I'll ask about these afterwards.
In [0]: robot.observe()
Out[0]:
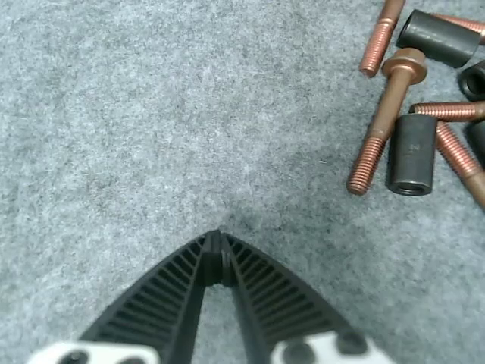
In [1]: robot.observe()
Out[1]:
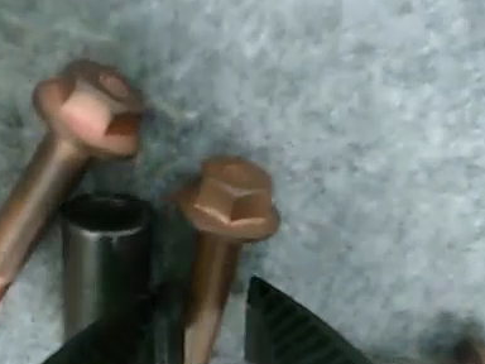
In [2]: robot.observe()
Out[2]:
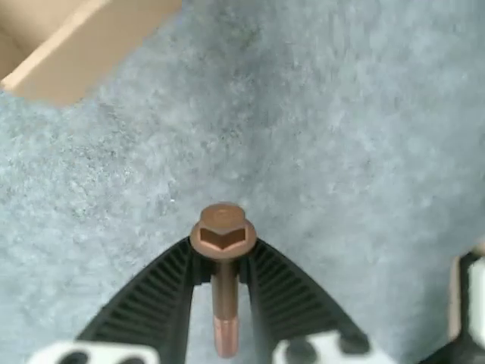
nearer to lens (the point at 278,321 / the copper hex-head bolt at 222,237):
the point at 278,321
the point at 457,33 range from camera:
23.9 centimeters
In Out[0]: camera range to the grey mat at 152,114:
17.3 centimeters
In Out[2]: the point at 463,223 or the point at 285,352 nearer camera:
the point at 285,352
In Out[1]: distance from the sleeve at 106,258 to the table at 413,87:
6.8 centimeters
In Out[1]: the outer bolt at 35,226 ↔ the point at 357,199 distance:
6.7 centimeters
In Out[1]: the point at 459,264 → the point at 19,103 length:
10.1 centimeters
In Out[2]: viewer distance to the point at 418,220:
25.3 centimeters
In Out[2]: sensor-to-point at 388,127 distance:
24.7 centimeters
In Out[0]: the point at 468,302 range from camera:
14.6 centimeters
